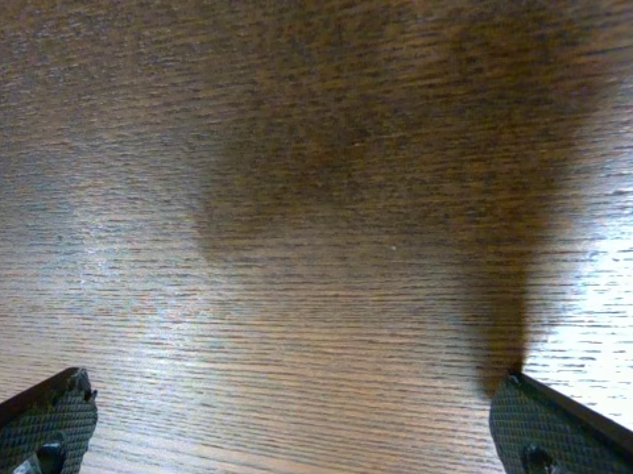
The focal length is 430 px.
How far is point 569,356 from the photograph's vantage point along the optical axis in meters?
0.09

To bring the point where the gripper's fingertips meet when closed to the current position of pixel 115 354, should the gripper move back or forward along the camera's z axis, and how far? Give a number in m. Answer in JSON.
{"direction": "forward", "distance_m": 0.038}

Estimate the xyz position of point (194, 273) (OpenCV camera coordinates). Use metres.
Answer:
(-0.032, 0.009, 0.109)

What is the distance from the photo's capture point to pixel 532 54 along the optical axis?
70 mm

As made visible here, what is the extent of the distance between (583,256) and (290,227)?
0.190 ft

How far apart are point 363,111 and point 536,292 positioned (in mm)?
51

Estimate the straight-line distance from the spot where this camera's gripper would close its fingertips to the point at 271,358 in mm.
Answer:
23

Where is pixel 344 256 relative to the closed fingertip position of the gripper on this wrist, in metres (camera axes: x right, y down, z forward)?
(0.012, -0.030, 0.001)

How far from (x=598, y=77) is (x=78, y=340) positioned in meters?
0.15

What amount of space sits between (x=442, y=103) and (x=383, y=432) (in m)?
0.09

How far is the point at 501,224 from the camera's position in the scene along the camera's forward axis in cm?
8.4

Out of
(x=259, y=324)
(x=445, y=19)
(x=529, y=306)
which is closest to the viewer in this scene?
(x=445, y=19)

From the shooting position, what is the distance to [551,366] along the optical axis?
0.316 feet

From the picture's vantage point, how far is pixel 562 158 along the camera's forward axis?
0.08 metres

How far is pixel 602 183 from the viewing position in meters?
0.08

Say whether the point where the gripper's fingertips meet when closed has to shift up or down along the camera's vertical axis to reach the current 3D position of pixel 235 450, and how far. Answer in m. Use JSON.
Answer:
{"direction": "down", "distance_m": 0.037}

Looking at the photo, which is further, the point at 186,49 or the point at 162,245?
the point at 162,245

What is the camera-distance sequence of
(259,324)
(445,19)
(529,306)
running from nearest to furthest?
(445,19)
(529,306)
(259,324)

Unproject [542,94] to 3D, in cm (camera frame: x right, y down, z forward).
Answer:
(3.7, -2.4, 7.2)

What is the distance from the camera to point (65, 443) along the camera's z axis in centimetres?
8.0

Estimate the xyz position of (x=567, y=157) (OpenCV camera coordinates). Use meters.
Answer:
(0.043, -0.014, 0.076)

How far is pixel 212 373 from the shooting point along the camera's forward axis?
4.93 inches

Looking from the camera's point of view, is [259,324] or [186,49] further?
[259,324]

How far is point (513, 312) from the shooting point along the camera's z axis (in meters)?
0.09

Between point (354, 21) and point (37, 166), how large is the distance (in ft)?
0.28

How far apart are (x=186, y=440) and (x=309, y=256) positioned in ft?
0.30

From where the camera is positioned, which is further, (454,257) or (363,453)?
(363,453)
